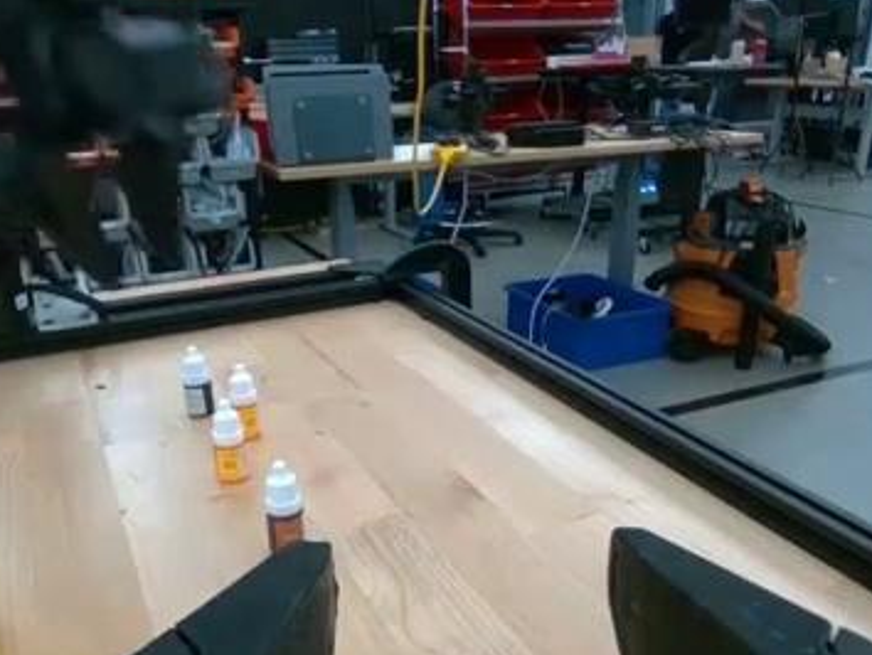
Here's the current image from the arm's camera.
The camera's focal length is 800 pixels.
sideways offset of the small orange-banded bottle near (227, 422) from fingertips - 11.0 centimeters left
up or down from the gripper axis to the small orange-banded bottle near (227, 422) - down
